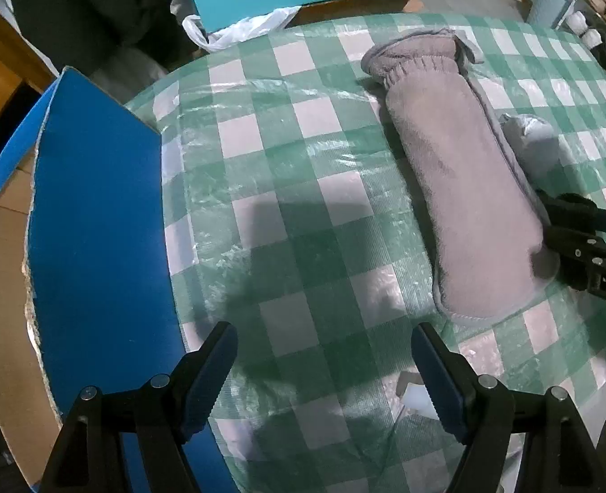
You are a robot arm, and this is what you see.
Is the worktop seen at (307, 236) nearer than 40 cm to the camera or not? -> Yes.
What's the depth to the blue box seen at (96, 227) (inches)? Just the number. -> 4.4
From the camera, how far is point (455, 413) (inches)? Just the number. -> 2.3
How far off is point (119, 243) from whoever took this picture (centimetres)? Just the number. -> 12.8
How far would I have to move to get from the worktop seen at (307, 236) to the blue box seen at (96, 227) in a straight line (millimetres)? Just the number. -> 126
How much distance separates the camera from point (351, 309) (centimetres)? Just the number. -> 16.6
